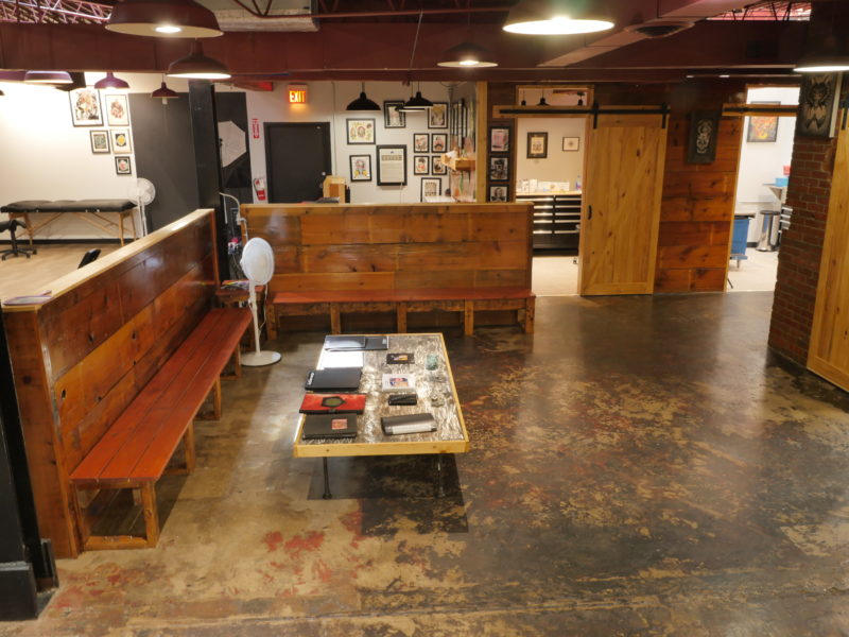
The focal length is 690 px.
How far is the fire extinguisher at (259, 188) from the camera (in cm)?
1221.7
